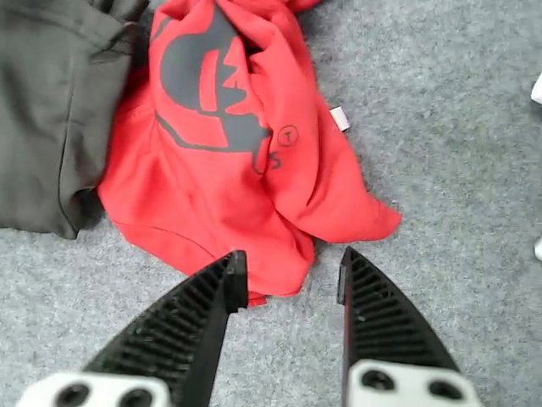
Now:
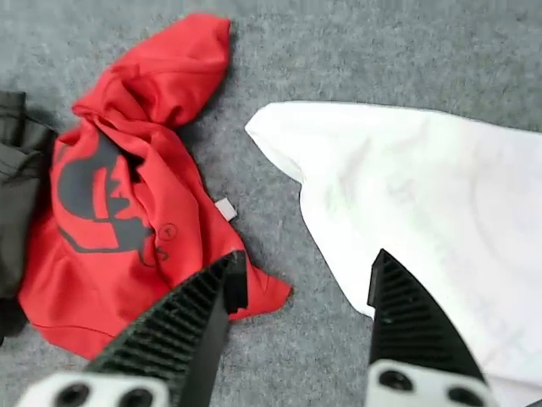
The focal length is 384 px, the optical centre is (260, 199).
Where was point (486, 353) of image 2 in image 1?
out of view
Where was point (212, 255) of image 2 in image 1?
[324, 170]
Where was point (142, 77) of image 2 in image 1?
out of view
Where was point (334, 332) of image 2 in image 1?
[439, 270]
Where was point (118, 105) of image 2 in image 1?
out of view
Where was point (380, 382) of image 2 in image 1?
on the gripper
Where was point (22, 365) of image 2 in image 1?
[94, 261]
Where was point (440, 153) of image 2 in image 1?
out of view
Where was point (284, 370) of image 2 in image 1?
hidden
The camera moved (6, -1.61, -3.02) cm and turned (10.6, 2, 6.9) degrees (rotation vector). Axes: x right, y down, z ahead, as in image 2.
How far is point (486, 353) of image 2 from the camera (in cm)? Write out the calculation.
Same point in image 1: out of view, so can't triangulate
Depth: about 24.5 cm
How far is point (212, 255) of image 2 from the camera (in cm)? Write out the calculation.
Same point in image 1: (324, 170)
Lens distortion: small
With the camera's turn undone = (324, 170) rotated by (-10.6, -2, -6.9) degrees = (311, 234)
Shift in x = 311 - 212 = 99 px
Pixels from centre = 311 - 260 = 51 px
Depth = (focal length * move right - pixels from centre * move ahead) / shift = (384 * 6 - 51 * (-3.02)) / 99 = (2304 - (-154.02)) / 99 = 2458.02 / 99 = 24.8 cm
